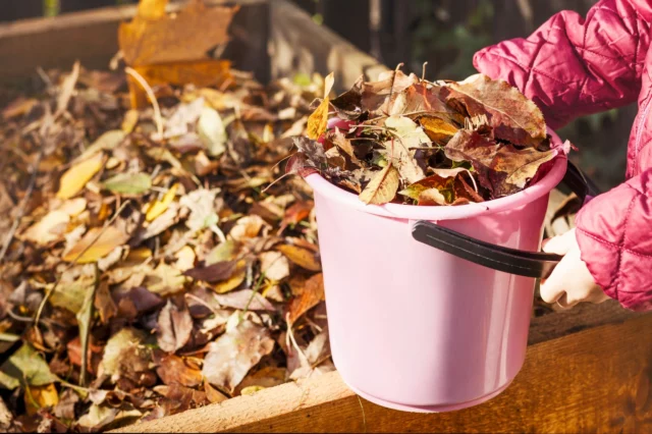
How far off is the handle grip at (501, 253) from whoever took this picture?
1122 mm.
Roughly how far is the pink plastic bucket at (426, 297) from the handle grip at (501, 253) in the actual scene?
Roughly 93 mm in a straight line.
What's the depth to the bucket rim at (446, 211)?
Close to 1114 mm.
How distant is the spot at (384, 103) from the bucket rim at (446, 211)?
167 mm or so.
Please identify which of the spot at (643, 320) and the spot at (426, 247) is nearest the camera.
The closer one is the spot at (426, 247).
Find the distance between the spot at (643, 320) and the spot at (574, 45).
About 298 mm, straight-line.
